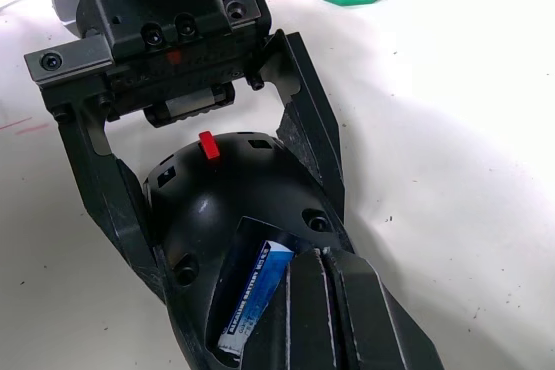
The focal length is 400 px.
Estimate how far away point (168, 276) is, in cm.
11.7
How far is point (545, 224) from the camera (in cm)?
13.6
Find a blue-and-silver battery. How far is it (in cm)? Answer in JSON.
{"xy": [254, 294], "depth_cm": 10.7}
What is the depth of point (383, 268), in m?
0.131
